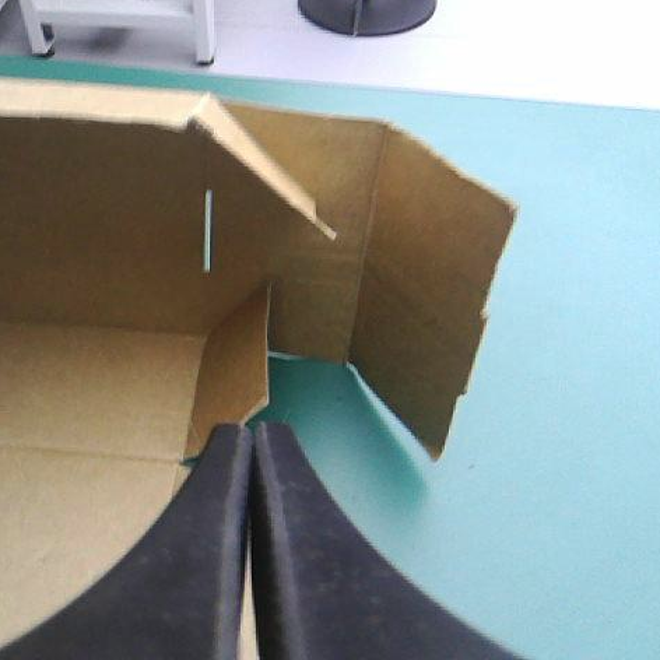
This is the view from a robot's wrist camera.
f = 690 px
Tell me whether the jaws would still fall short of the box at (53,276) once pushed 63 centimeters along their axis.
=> no
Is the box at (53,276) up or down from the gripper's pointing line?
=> down
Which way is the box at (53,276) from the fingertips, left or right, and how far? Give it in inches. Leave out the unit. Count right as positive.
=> -4.9
